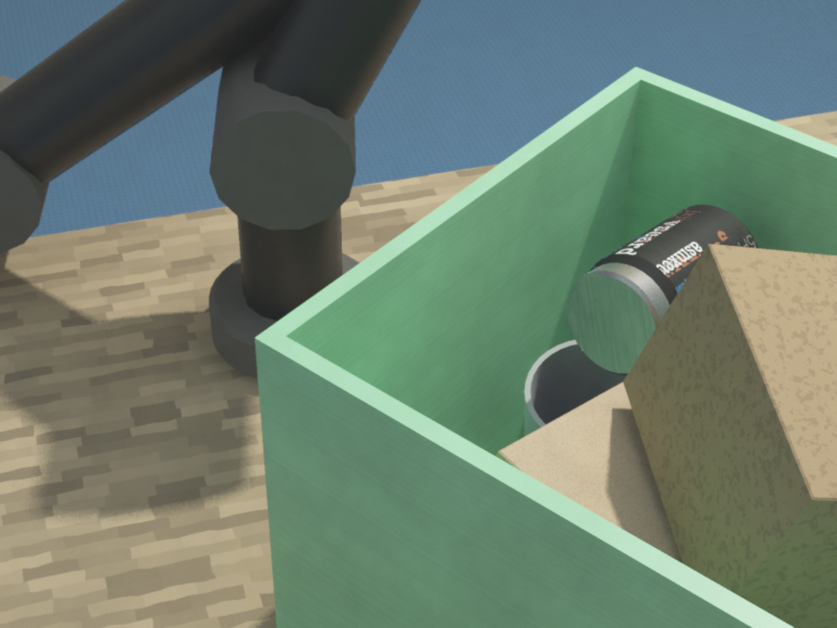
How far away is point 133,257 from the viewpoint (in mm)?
1057

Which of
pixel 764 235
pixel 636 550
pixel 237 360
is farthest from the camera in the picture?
pixel 237 360

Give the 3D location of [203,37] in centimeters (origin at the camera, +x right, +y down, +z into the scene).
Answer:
(-12.2, -15.7, 86.3)

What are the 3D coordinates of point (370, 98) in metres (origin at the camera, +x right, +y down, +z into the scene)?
(-0.076, -0.343, 2.421)

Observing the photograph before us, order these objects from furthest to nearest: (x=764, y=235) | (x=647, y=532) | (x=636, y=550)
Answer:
(x=764, y=235) > (x=647, y=532) > (x=636, y=550)

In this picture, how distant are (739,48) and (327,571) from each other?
201.5 centimetres

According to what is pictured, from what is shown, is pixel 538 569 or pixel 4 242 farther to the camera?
pixel 4 242

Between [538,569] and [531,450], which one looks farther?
[531,450]

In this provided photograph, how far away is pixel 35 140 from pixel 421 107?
4.924ft

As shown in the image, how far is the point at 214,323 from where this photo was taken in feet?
3.151

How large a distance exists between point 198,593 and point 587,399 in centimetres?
23.9

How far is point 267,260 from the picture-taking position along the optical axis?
923mm

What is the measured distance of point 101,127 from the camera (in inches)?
36.44

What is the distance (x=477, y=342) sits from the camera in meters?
0.803

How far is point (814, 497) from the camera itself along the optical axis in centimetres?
55.8

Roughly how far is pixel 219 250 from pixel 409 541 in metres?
0.454

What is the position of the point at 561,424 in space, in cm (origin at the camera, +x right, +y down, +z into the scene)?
(6.5, 5.0, 69.2)

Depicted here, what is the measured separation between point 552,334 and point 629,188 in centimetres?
9.5

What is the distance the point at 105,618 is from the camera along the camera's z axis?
2.669 ft

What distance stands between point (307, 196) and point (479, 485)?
0.317m

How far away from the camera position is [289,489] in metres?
0.701

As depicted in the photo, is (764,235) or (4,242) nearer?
(764,235)

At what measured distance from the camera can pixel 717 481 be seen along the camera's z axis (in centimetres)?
62.1
